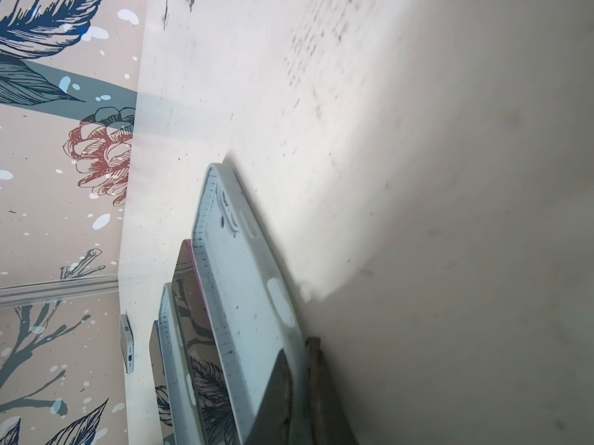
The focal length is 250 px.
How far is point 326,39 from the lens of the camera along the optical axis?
9.3 cm

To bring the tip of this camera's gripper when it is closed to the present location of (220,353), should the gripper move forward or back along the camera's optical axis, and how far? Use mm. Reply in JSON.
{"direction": "forward", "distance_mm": 54}

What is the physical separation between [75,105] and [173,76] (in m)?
0.339

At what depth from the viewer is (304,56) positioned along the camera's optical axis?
0.103 meters

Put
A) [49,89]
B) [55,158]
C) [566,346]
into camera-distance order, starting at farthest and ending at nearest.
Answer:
1. [55,158]
2. [49,89]
3. [566,346]

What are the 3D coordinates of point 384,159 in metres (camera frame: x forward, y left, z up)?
(0.075, -0.026, 0.018)

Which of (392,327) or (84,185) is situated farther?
(84,185)

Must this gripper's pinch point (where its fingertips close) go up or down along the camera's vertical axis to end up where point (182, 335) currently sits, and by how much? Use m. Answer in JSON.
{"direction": "down", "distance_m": 0.032}

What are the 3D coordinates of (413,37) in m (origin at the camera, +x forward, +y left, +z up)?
(0.068, -0.032, 0.048)

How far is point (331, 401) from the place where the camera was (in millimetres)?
69

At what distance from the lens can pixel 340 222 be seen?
8.9 centimetres

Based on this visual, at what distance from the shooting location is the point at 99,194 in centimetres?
60.7

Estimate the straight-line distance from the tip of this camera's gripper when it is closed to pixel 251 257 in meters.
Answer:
0.047

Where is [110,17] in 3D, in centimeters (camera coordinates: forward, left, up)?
(39.0, 29.1, 30.0)

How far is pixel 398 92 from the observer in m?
0.071

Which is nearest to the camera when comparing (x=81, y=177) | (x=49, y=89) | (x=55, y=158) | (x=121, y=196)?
(x=49, y=89)

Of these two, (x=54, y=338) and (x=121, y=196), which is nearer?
(x=121, y=196)

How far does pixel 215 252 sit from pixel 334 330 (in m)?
0.107

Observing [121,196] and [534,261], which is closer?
[534,261]

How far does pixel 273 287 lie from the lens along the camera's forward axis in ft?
0.357

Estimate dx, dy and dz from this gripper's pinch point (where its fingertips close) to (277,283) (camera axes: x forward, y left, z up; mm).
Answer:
(15, 9, 24)

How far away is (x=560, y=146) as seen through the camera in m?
0.046

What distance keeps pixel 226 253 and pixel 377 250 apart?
106 mm

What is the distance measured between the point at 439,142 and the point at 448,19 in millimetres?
29

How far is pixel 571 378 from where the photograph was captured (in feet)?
0.151

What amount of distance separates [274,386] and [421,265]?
5.3 centimetres

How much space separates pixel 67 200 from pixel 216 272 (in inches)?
25.20
